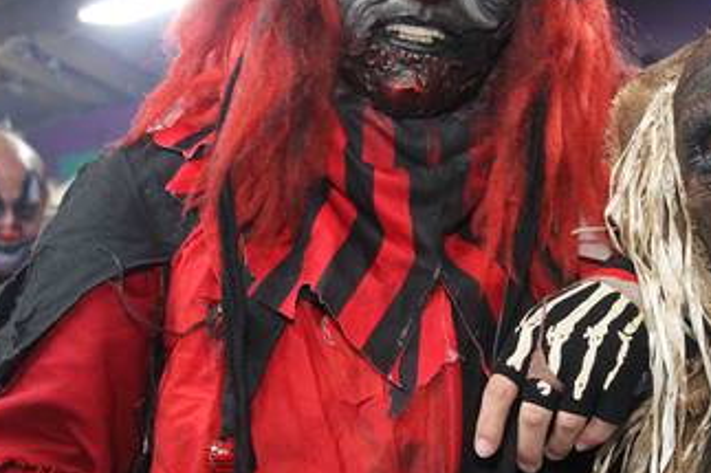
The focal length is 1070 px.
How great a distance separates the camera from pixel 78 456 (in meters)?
1.10

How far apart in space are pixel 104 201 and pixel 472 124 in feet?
1.33

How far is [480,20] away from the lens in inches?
48.6

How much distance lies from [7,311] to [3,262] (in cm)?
160

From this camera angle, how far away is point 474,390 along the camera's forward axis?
1136mm

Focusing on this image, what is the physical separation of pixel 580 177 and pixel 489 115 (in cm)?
13

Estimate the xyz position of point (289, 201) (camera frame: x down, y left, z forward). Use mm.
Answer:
(-36, 66, 1176)

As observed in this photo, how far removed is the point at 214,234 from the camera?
3.77ft

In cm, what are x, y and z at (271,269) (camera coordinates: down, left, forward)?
(4, 8, 115)

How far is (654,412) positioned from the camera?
44.4 inches

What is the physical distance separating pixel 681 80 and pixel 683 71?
2 centimetres

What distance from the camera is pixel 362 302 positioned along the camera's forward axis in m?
1.15

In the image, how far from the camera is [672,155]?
3.88ft

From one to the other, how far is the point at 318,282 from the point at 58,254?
0.26 meters

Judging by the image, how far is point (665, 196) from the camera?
3.88 feet

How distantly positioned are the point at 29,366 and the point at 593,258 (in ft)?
2.04

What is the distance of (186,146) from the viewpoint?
1.23 meters

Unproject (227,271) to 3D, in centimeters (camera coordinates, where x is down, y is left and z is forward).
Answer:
(4, 13, 113)
